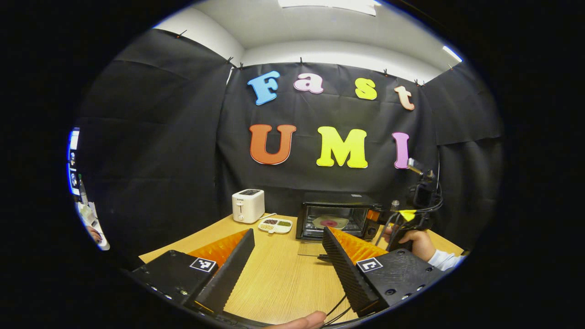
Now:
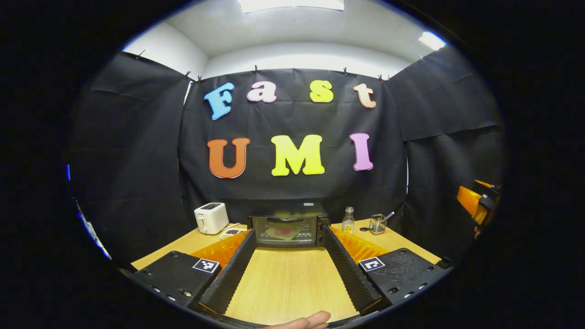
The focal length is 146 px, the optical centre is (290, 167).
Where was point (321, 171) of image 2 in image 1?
[365, 165]
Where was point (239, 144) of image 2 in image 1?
[285, 131]
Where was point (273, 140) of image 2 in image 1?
[320, 130]
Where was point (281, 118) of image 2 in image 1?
[328, 109]
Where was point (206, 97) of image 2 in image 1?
[250, 82]
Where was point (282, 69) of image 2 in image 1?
[327, 64]
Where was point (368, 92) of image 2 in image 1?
[407, 95]
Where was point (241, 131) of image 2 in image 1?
[287, 118]
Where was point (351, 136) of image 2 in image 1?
[393, 134]
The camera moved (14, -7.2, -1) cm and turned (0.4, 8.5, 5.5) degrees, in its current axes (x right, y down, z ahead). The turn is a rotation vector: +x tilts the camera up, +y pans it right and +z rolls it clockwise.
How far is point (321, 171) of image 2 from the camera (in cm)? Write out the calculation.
In image 1: (365, 165)
Lens distortion: too large to triangulate
Depth by eye ≈ 90.4 cm
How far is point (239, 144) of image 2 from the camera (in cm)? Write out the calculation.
In image 1: (285, 131)
Lens distortion: too large to triangulate
Depth by eye ≈ 89.9 cm
